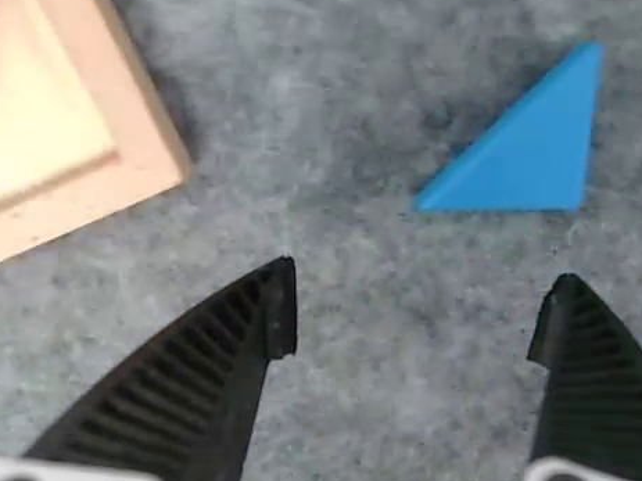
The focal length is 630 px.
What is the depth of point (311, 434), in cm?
16.3
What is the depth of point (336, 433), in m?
0.162
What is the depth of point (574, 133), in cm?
13.0
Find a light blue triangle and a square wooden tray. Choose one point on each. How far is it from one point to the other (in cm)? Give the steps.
Light blue triangle: at (526, 165), depth ≈ 13.2 cm
Square wooden tray: at (61, 136), depth ≈ 13.9 cm
Difference across the image ≈ 10.0 cm
Depth difference = 13.9 - 13.2 = 0.7 cm
Distance = √(difference across the image² + depth difference²) = √(10.0² + 0.7²) = 10.0 cm
